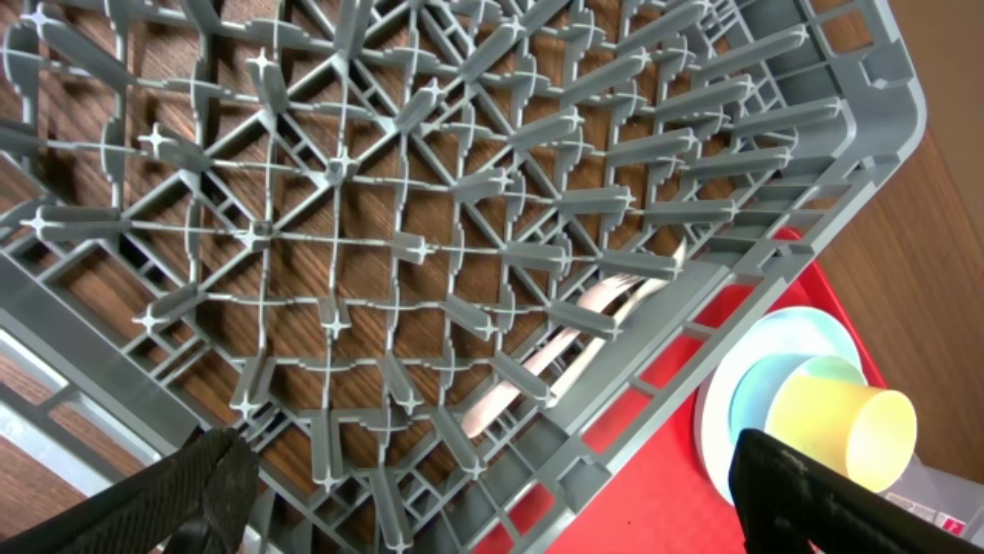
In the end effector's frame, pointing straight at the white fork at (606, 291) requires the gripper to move down.
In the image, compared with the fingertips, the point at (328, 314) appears higher.
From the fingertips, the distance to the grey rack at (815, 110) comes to 0.38 m.
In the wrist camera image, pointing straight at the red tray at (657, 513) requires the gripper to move down.
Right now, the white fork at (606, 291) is 0.26 m from the gripper tips.
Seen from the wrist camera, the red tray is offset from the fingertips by 0.14 m to the right.
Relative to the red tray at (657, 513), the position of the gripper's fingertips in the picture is higher.
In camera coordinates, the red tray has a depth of 0.42 m.
